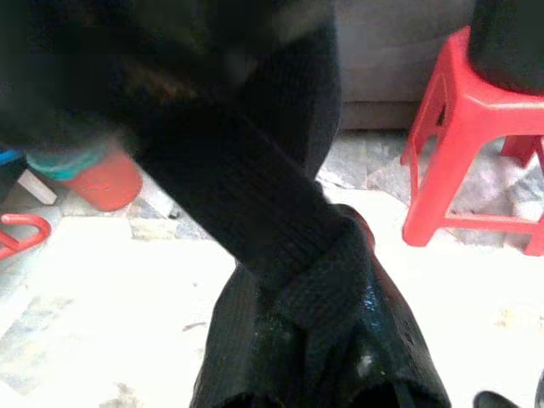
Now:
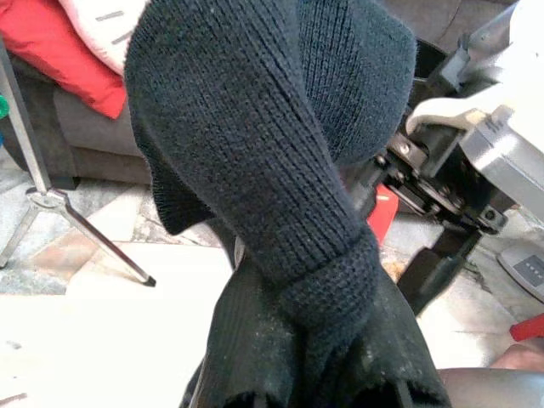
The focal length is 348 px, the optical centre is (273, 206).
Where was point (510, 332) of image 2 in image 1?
out of view
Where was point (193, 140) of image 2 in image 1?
moved
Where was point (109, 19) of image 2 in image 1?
out of view
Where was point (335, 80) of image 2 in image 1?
moved
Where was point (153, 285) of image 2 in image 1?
hidden
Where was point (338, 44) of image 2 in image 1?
out of view
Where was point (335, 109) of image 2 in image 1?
moved
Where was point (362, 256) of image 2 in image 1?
on the gripper
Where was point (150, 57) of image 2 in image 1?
moved
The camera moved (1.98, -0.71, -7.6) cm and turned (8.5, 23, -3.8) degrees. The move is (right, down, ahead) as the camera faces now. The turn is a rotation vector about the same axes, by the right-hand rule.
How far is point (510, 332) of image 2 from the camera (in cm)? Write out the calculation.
In image 1: out of view, so can't triangulate
Depth: about 115.2 cm
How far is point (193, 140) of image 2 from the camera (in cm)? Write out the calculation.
In image 1: it moved, so can't triangulate
Depth: about 6.4 cm
